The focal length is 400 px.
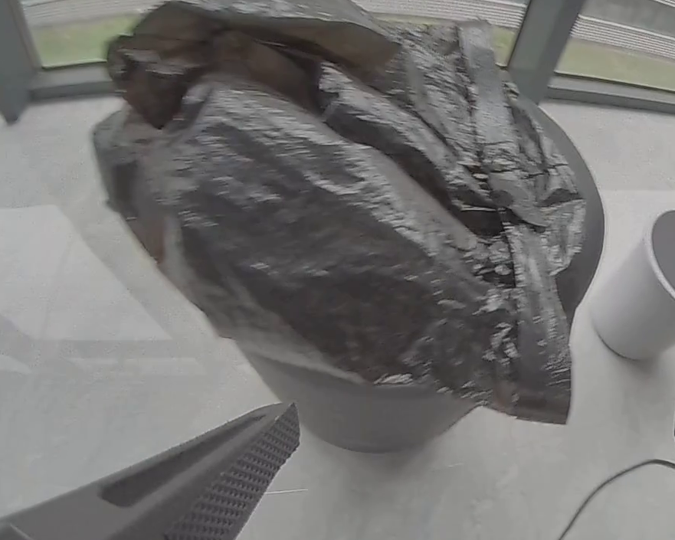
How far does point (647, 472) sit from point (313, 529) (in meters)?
0.548

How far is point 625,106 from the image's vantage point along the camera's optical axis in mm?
1028

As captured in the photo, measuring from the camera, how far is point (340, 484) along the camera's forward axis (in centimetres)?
56.9

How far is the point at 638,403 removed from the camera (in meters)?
0.576

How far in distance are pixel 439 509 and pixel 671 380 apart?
1.672 ft

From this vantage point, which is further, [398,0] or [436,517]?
[398,0]

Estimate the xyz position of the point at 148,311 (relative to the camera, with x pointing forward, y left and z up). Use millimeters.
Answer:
(722, 336, -77)

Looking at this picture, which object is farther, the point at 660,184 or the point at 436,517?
the point at 660,184

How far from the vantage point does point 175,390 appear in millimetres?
653

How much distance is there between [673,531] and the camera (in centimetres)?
46.0

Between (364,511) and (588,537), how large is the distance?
0.349 meters

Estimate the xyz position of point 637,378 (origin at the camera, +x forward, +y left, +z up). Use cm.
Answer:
(59.8, -53.9, -23.0)

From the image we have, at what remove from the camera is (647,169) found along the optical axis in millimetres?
880

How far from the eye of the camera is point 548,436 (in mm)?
575

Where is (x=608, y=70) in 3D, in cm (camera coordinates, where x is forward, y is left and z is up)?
(99.9, -86.8, 66.7)

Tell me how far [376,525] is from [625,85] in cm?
146.5

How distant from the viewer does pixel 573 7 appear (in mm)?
667

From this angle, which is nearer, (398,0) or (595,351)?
(595,351)

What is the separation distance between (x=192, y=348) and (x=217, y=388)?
3.24 inches

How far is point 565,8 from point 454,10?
30.2cm

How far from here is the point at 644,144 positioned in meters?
0.934
